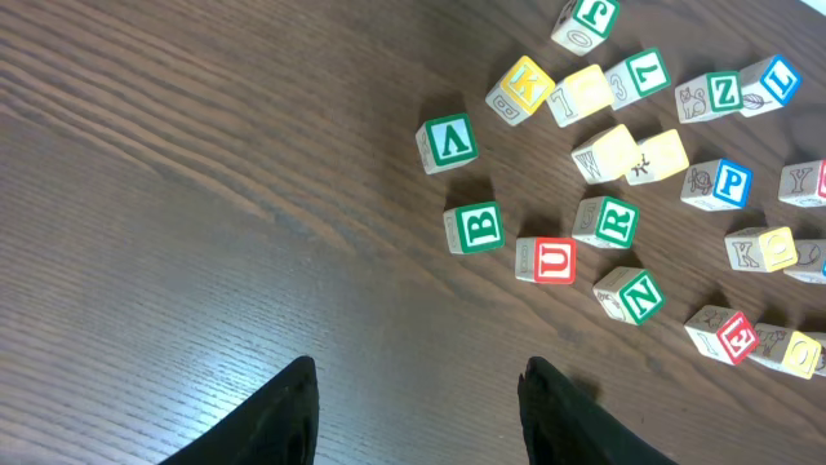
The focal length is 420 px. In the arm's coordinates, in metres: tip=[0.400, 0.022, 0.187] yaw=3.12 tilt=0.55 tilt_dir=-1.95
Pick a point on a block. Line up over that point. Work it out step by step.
Block: pixel (523, 89)
Where the gripper would land: (353, 296)
Offset right in the picture ≈ 0.106 m
Offset up in the picture ≈ 0.140 m
Picture right, in the arm's axes = (cos(yaw), sin(yaw)) = (cos(3.12), sin(3.12)) = (-1.000, 0.022)
Picture up, in the arm's axes = (-sin(yaw), cos(yaw)) = (-0.022, -1.000)
Move = offset right × picture right + offset up × picture up = 0.106 × (-1.000, 0.022) + 0.140 × (-0.022, -1.000) = (-0.109, -0.138) m
New position = tip + move = (0.400, 0.022) + (-0.109, -0.138) = (0.291, -0.116) m
Length of the move = √((-0.109)² + (-0.138)²) = 0.176 m
Already lined up (within 0.02 m)? 0.176 ≥ 0.02, so no
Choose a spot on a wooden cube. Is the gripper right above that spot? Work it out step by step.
Wooden cube: pixel (720, 331)
Where the gripper would land: (353, 296)
Offset right in the picture ≈ 0.265 m
Offset up in the picture ≈ -0.024 m
Picture right, in the arm's axes = (cos(yaw), sin(yaw)) = (cos(3.12), sin(3.12)) = (-1.000, 0.022)
Picture up, in the arm's axes = (-sin(yaw), cos(yaw)) = (-0.022, -1.000)
Move = offset right × picture right + offset up × picture up = 0.265 × (-1.000, 0.022) + (-0.024) × (-0.022, -1.000) = (-0.264, 0.030) m
New position = tip + move = (0.400, 0.022) + (-0.264, 0.030) = (0.136, 0.052) m
Length of the move = √((-0.264)² + 0.030²) = 0.266 m
Lined up (within 0.02 m)? 0.266 ≥ 0.02, so no
